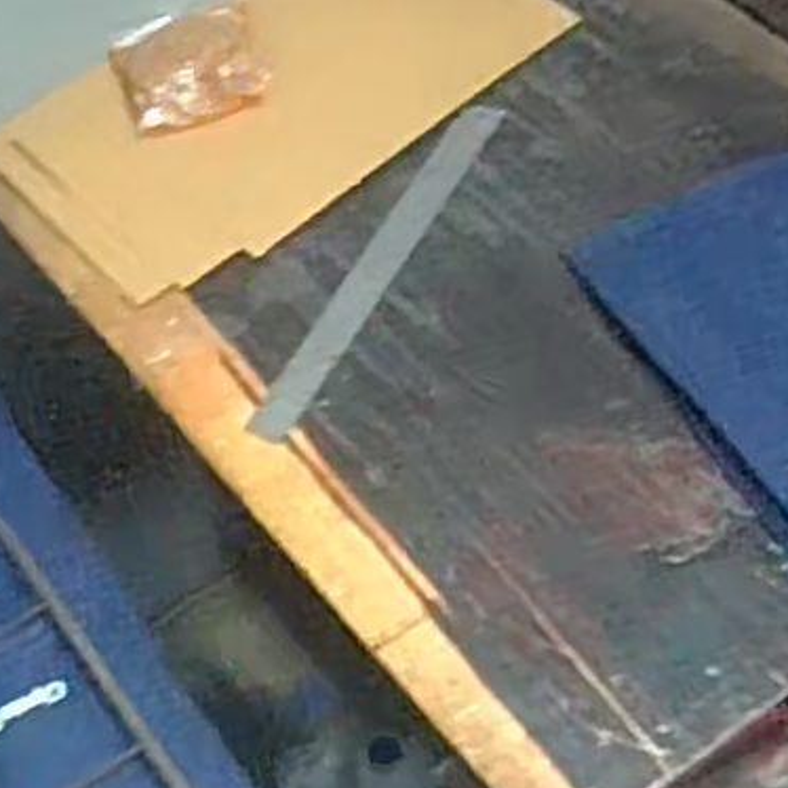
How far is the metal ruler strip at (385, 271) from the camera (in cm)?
92.8
